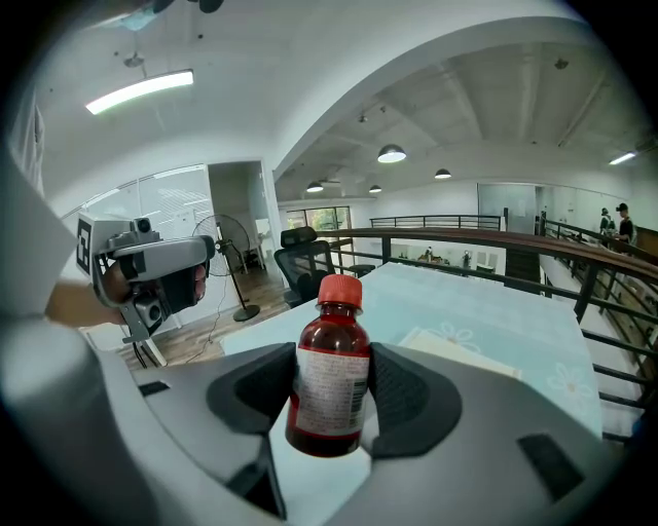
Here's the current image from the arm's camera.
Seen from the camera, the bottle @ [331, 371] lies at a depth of 0.075 metres.
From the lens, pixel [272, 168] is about 2.391 metres away.
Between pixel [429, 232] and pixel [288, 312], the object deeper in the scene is pixel [429, 232].
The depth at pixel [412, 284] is 0.694 metres.
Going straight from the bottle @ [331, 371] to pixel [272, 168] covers 3.095 metres.
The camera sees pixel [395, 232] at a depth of 1.047 metres.
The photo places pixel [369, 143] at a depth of 3.865 metres.
